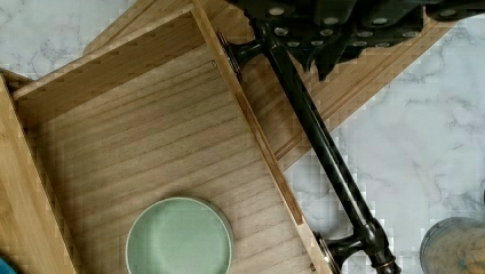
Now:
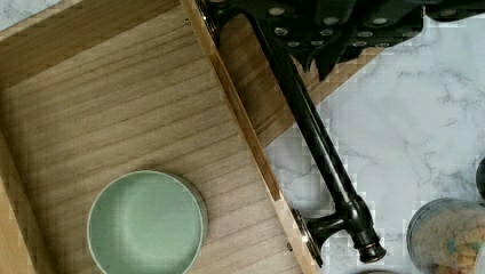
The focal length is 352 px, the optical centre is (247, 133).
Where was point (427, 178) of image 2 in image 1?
[437, 199]
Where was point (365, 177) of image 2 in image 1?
[379, 199]
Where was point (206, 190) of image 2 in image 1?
[231, 213]
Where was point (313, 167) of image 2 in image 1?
[330, 189]
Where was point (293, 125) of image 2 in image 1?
[311, 152]
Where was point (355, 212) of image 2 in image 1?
[372, 235]
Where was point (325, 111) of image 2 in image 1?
[339, 137]
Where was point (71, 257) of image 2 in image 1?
out of view
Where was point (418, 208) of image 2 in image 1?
[429, 227]
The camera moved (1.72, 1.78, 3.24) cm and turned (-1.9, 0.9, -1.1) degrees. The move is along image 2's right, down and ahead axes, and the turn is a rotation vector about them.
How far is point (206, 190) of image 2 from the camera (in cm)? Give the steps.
Same point in image 1: (231, 213)
Lens distortion: small
Without the rotation = (231, 213) rotated by (1.9, -0.9, 1.1) degrees = (224, 201)
Disparity in x = 224 - 206 = 18 px
Pixels from centre = 224 - 247 = -23 px
Depth = (focal length * move right - pixels from centre * move ahead) / disparity = (352 * 1.72 - (-23) * 3.24) / 18 = (605.44 - (-74.52)) / 18 = 679.96 / 18 = 37.8 cm
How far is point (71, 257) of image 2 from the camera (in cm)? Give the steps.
Same point in image 1: out of view, so can't triangulate
Estimated depth ~ 38.3 cm
